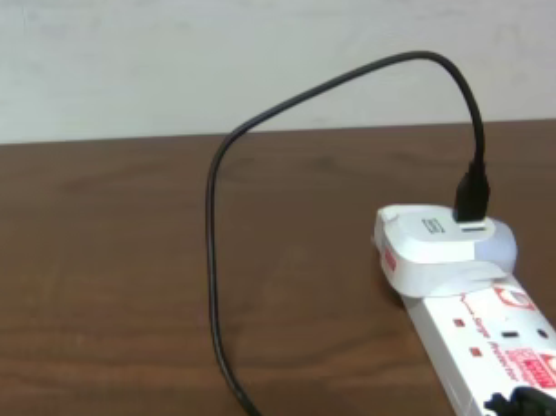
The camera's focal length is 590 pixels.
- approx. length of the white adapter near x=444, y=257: 7.4 centimeters
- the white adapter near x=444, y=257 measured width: 5.2 centimeters
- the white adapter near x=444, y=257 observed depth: 32.7 centimeters
